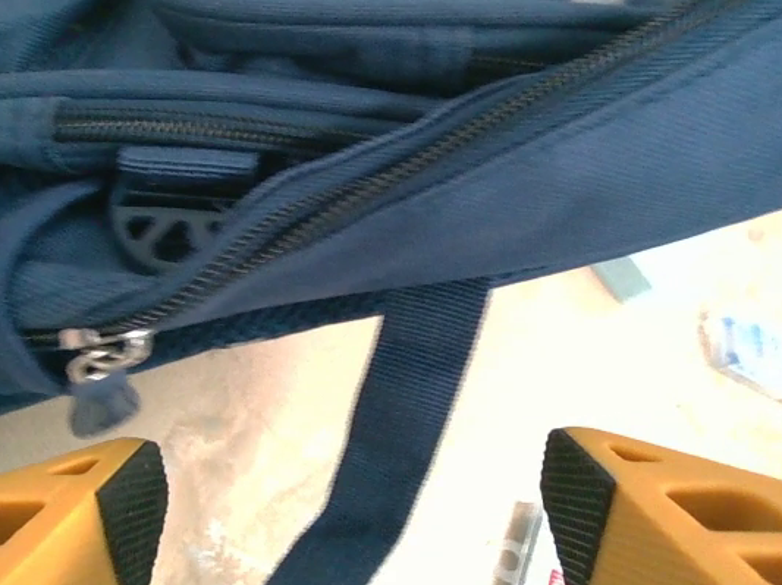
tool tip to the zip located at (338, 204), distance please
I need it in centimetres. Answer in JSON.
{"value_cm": 4.1}
